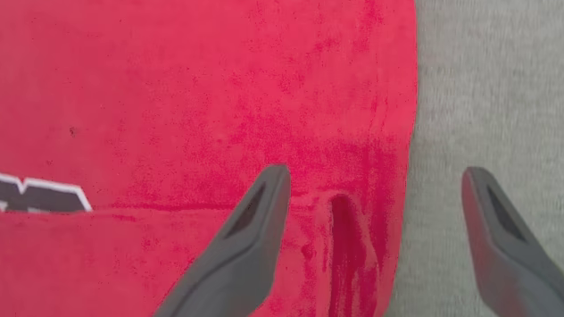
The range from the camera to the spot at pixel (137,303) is 19.7 cm.
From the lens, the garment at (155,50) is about 23.0 cm away.
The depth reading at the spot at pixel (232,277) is 8.3 cm.
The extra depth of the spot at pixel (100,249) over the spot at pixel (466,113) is 3.4 cm.
